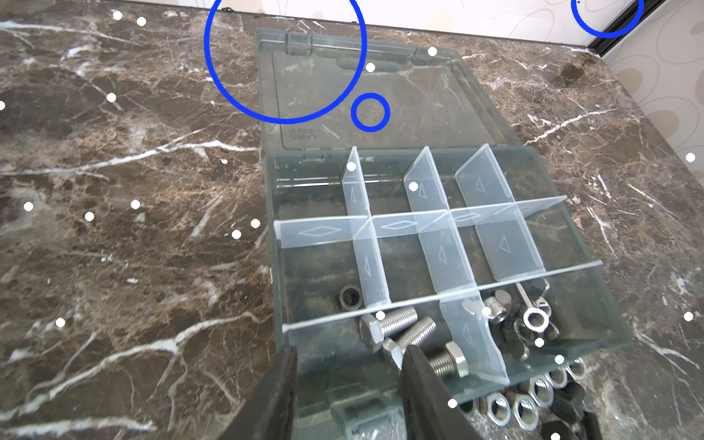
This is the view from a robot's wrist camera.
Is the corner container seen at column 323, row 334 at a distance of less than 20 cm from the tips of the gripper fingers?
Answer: yes
